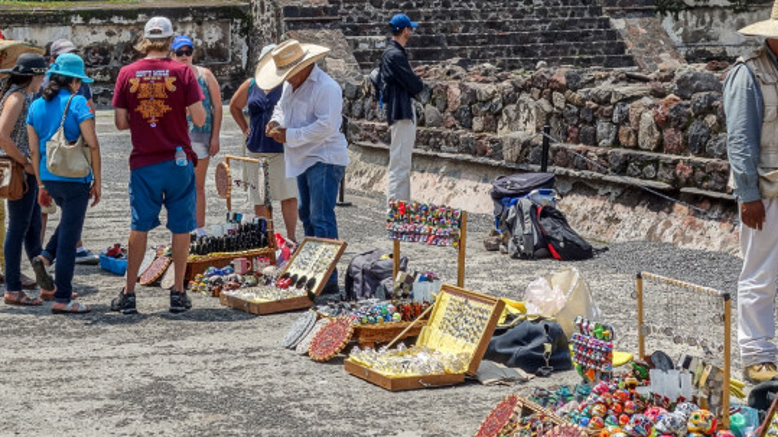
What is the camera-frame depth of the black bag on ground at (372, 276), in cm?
794.1
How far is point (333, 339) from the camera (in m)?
6.824
